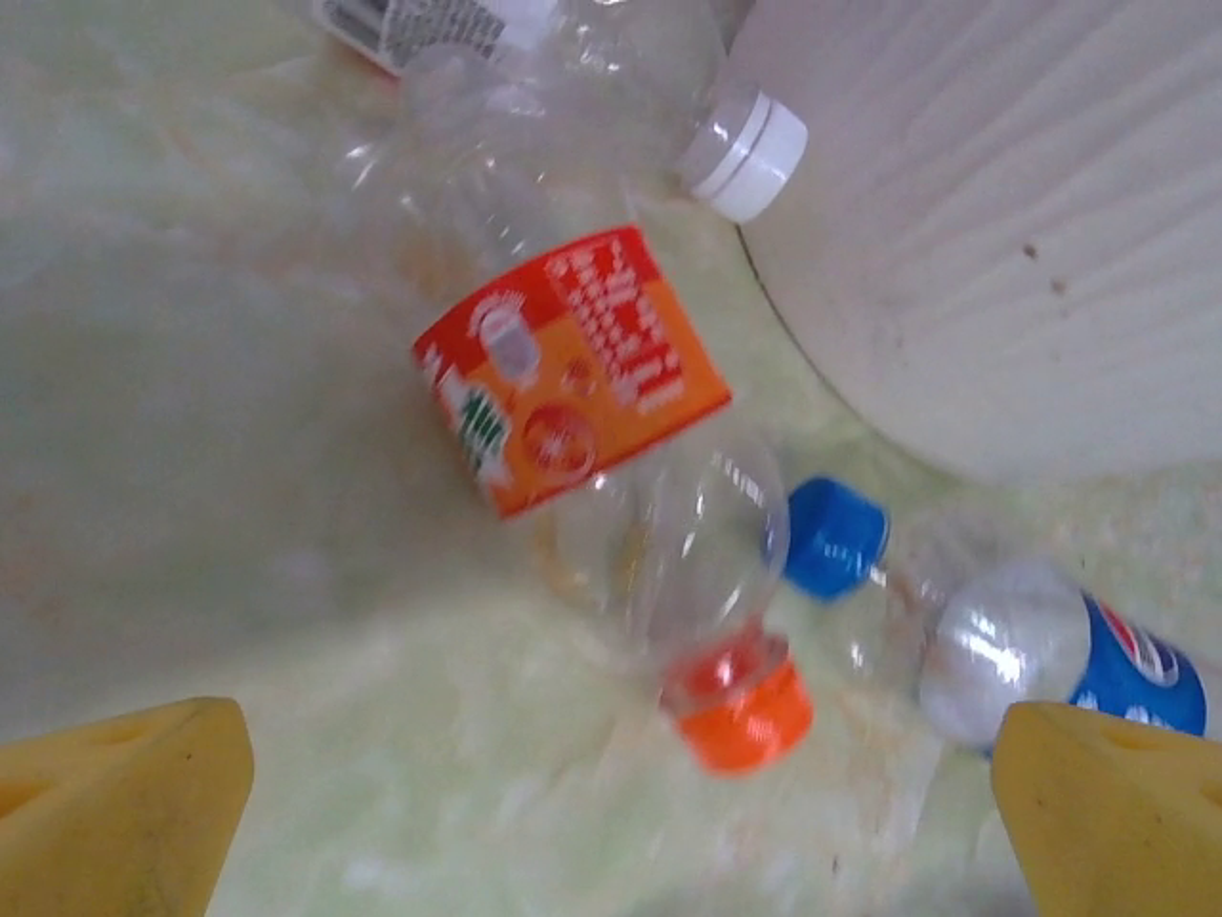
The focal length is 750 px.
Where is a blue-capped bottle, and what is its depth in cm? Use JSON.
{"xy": [986, 625], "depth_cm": 19.4}
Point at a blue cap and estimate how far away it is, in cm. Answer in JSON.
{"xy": [837, 530], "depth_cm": 18.8}
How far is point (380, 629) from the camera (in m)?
0.164
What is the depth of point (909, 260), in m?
0.201
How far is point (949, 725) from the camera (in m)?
0.207
